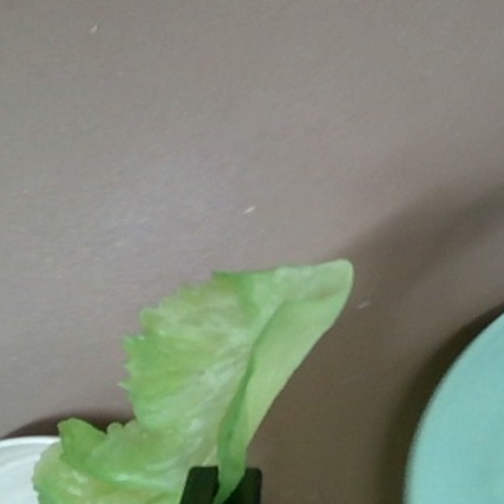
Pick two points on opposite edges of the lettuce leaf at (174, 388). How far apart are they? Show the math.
Actual span ≈ 4.0 cm
Edge pixels: (125, 352), (249, 443)
Span in the image = sqrt((249 - 125)^2 + (443 - 352)^2) = 154 px
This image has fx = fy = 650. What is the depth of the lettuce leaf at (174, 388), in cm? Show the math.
Depth = focal length * actual span / span in the image = 650 * 4.0 / 154 = 16.9 cm
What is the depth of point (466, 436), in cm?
25.7
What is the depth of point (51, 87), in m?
0.283
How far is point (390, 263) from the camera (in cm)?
26.4
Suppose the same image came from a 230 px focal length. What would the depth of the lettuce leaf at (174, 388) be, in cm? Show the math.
Depth = focal length * actual span / span in the image = 230 * 4.0 / 154 = 6.0 cm
